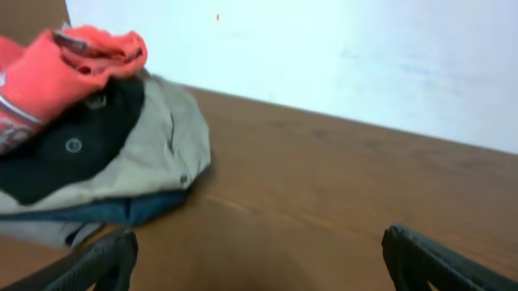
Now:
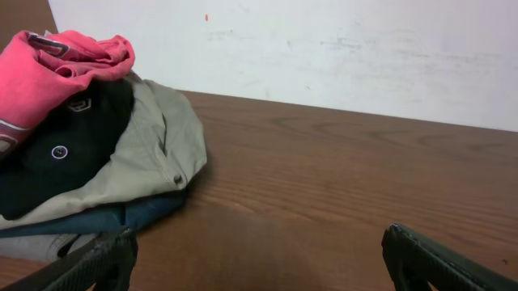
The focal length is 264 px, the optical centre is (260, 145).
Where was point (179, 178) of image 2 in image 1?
[184, 177]
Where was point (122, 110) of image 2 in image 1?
[133, 107]
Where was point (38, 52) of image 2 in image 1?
[62, 50]
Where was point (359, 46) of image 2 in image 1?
[365, 57]
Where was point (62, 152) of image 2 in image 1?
[76, 145]
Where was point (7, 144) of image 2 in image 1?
[25, 135]
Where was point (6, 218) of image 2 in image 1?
[19, 203]
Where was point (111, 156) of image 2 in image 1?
[120, 151]
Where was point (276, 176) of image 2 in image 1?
[274, 179]
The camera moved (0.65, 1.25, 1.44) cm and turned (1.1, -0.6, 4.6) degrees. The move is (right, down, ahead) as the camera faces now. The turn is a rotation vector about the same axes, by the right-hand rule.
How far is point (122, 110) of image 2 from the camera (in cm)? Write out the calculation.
Same point in image 1: (133, 107)
Lens distortion: small
Without the rotation = (133, 107) rotated by (-1.1, 0.6, -4.6) degrees = (134, 122)
Parallax in x = 134 - 122 = 12 px
Pixels from centre = 134 - 260 = -126 px
Depth = (focal length * move right - pixels from centre * move ahead) / parallax = (264 * 0.65 - (-126) * 1.44) / 12 = (171.6 - (-181.44)) / 12 = 353.04 / 12 = 29.4 cm
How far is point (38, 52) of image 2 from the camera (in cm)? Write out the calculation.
Same point in image 1: (62, 50)
Lens distortion: small
Without the rotation = (62, 50) rotated by (-1.1, 0.6, -4.6) degrees = (61, 72)
Parallax in x = 61 - 38 = 23 px
Pixels from centre = 61 - 260 = -199 px
Depth = (focal length * move right - pixels from centre * move ahead) / parallax = (264 * 0.65 - (-199) * 1.44) / 23 = (171.6 - (-286.56)) / 23 = 458.16 / 23 = 19.9 cm
